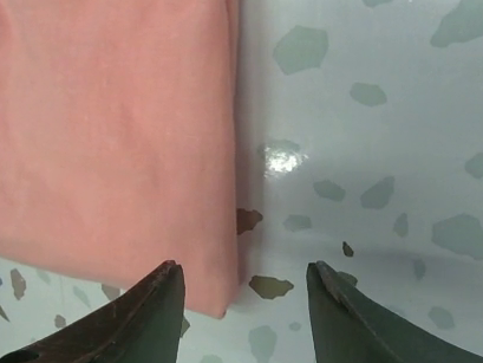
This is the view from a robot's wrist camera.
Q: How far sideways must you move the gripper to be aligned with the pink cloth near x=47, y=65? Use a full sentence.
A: To be in line with the pink cloth near x=47, y=65, the fingertips should slide 80 millimeters left.
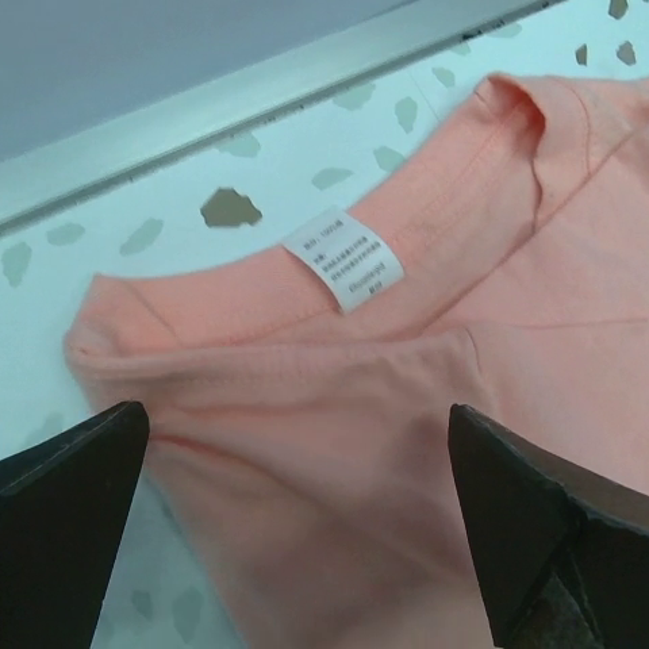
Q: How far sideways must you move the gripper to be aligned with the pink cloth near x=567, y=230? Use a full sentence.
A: To be in line with the pink cloth near x=567, y=230, the fingertips should slide 97 millimeters right.
